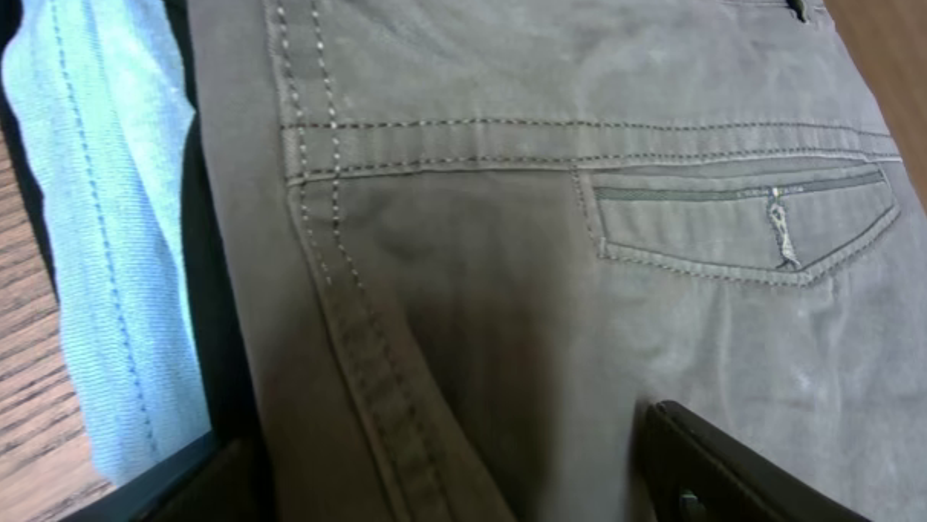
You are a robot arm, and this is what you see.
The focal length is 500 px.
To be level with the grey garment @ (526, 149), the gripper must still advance 4.8 cm.
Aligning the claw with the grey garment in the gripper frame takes 1.5 cm right and 4.2 cm up.
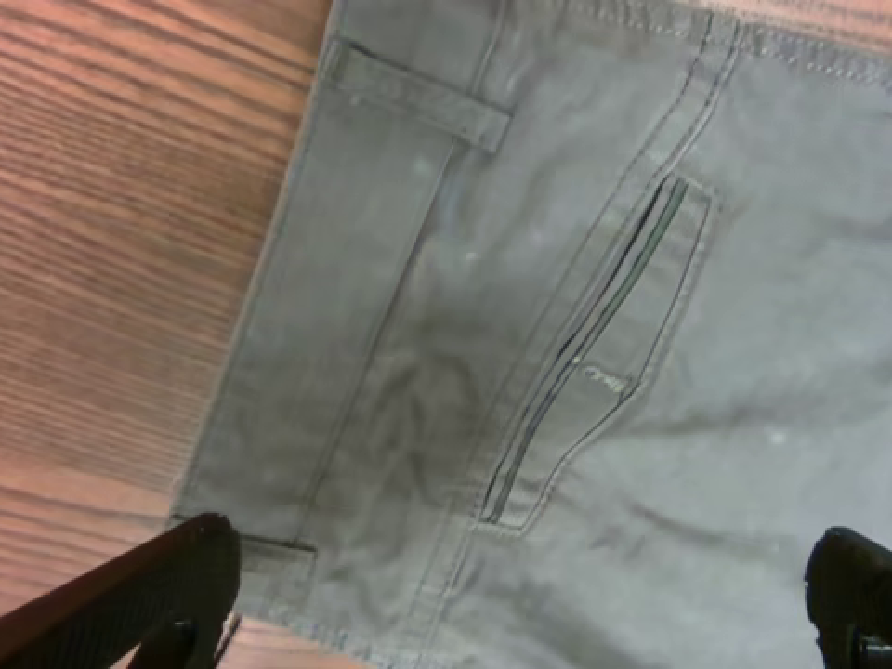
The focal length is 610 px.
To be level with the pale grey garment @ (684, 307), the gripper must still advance 12.5 cm.
